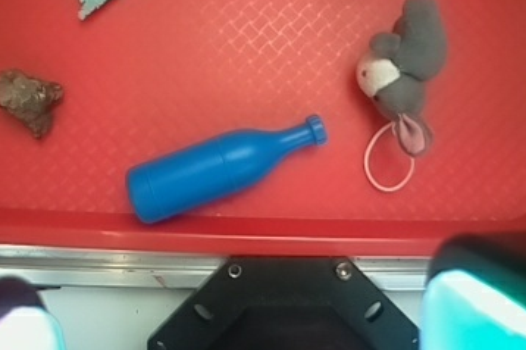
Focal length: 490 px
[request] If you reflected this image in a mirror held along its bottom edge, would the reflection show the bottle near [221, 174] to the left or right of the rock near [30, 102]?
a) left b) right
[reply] b
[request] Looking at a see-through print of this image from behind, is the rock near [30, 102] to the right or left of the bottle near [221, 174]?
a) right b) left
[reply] a
